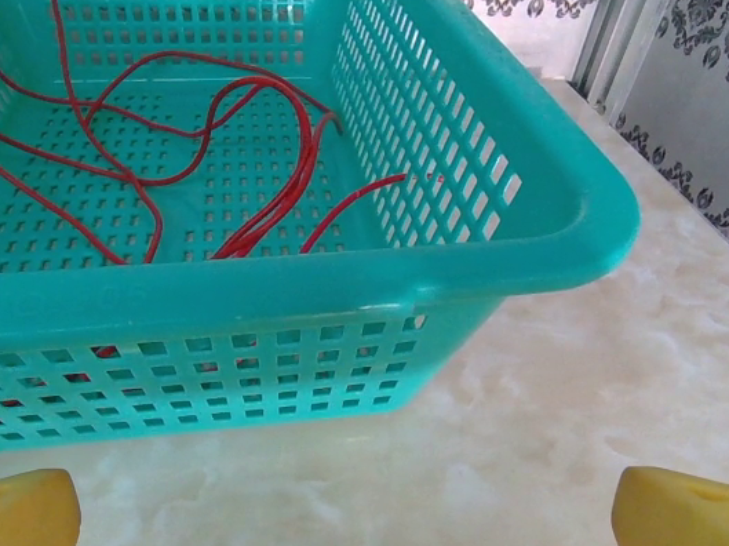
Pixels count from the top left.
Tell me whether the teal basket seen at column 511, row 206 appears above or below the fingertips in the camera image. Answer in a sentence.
In the camera image, the teal basket seen at column 511, row 206 is above the fingertips.
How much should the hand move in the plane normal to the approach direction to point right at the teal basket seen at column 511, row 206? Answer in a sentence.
The sideways and vertical offset from the gripper's axis to the teal basket seen at column 511, row 206 is 48 mm right and 27 mm up.
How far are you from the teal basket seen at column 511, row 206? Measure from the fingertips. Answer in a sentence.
The Euclidean distance from the gripper fingertips to the teal basket seen at column 511, row 206 is 98 mm.
